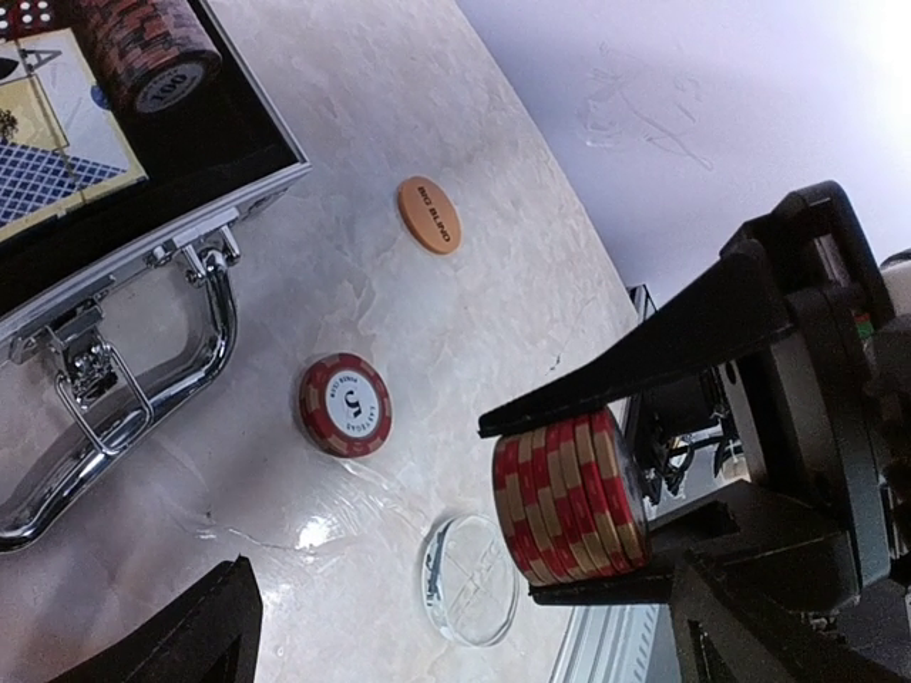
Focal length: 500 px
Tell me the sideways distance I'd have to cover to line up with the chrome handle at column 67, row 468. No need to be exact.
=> Best guess: 10 cm left.
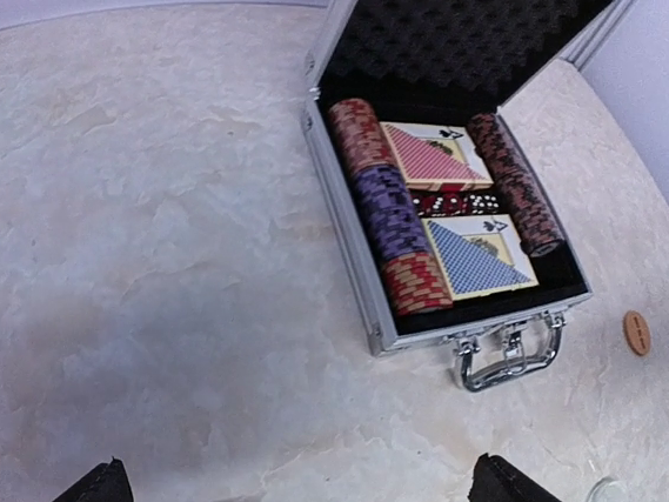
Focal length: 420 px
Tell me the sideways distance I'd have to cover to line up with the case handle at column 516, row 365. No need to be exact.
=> Best guess: 16 cm right.
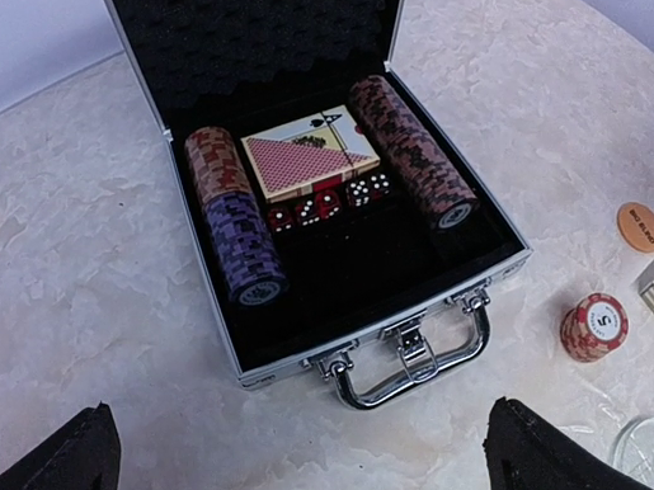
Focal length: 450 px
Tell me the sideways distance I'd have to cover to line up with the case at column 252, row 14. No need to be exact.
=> Best guess: 3 cm left.
